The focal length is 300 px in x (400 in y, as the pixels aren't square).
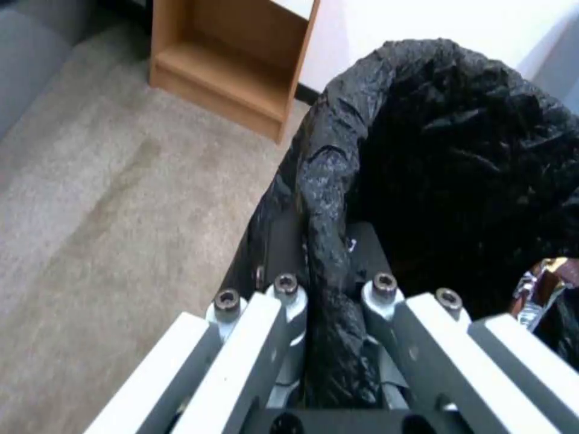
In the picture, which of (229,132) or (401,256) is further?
(229,132)

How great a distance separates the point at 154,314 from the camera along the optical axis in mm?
456

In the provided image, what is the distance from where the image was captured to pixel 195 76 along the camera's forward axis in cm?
82.2

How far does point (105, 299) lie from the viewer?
1.450 feet

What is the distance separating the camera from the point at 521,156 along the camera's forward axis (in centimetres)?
18.4

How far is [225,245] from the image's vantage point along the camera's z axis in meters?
0.586

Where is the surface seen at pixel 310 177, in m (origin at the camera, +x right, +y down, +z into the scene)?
(0.007, -0.010, 0.097)

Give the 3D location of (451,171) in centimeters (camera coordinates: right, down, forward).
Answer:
(10.8, -2.3, 19.7)

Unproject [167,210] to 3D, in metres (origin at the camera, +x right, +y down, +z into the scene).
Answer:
(-0.243, -0.009, 0.587)

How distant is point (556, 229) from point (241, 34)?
3.414 ft

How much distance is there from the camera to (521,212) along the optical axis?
0.199 m

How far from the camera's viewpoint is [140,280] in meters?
0.481

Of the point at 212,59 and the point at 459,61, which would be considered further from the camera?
the point at 212,59

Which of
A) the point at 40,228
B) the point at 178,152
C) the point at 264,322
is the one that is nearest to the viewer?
the point at 264,322

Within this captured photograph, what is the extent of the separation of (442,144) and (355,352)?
0.151m

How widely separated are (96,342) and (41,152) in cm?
34.3

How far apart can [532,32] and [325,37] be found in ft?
2.306

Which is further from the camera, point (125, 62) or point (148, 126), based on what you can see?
point (125, 62)

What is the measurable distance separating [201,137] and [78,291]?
421 mm

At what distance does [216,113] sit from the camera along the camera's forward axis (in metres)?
0.868

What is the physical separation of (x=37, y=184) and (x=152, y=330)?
1.004 feet

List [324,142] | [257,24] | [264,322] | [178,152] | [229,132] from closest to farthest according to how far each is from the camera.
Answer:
[264,322] → [324,142] → [178,152] → [229,132] → [257,24]

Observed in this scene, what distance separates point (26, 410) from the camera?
1.111 ft
